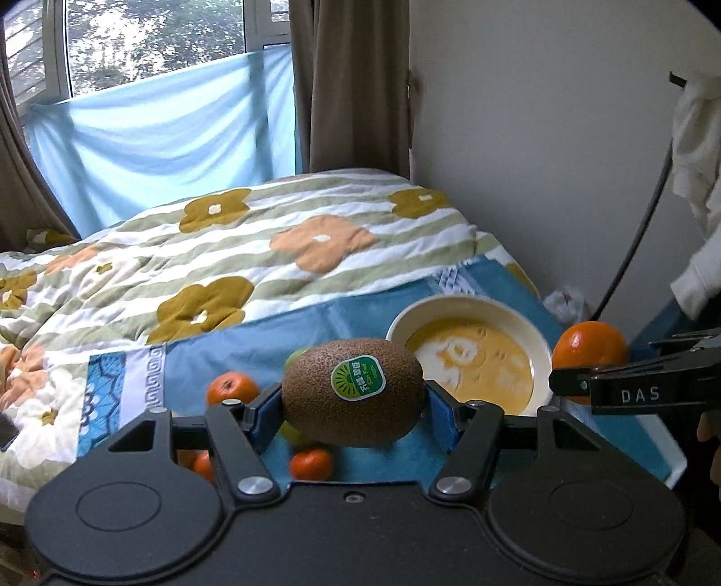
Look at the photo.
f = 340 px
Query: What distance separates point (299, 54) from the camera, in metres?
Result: About 1.090 metres.
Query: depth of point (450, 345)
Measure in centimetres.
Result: About 39.5 centimetres.
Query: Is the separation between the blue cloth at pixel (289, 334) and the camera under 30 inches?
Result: Yes.
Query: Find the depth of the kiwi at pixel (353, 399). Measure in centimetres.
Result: About 11.8 centimetres.
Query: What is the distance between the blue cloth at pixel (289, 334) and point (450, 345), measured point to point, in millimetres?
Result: About 200 millimetres.
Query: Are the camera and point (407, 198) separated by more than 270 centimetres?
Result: No.
